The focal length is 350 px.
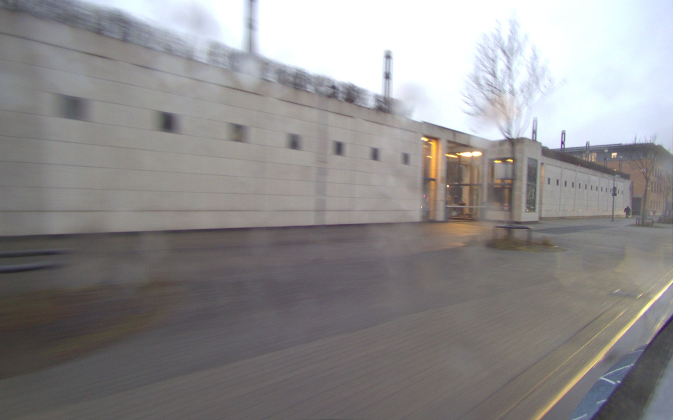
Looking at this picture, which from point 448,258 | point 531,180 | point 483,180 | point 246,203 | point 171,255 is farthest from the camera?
point 483,180

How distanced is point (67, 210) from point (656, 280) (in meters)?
14.1

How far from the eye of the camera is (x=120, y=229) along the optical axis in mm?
10203

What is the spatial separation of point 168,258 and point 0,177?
5.30 m

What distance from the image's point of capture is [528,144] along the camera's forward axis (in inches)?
900

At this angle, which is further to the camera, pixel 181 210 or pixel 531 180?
pixel 531 180

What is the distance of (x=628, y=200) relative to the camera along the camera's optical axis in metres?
53.3

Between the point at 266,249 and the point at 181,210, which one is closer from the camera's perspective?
the point at 266,249

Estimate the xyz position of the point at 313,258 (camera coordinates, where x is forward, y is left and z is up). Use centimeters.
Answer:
(770, 41, -112)

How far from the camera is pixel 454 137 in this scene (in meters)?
21.6

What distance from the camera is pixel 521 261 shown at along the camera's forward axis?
28.0 feet

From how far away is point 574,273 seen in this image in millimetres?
7348

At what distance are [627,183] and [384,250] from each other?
62.0 meters

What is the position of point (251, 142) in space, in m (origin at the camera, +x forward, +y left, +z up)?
(12.82, 2.95, 2.24)

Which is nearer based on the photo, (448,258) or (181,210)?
(448,258)

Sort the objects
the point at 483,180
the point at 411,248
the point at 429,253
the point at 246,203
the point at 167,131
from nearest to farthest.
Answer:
the point at 429,253 → the point at 411,248 → the point at 167,131 → the point at 246,203 → the point at 483,180

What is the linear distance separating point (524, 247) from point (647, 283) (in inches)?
159

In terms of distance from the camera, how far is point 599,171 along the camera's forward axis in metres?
42.6

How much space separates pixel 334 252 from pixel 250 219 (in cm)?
522

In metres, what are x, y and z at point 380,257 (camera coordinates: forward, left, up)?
(8.21, -1.14, -1.18)

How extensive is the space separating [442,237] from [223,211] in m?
8.05

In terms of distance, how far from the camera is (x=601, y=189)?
144 ft

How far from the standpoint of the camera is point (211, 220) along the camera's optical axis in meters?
12.0
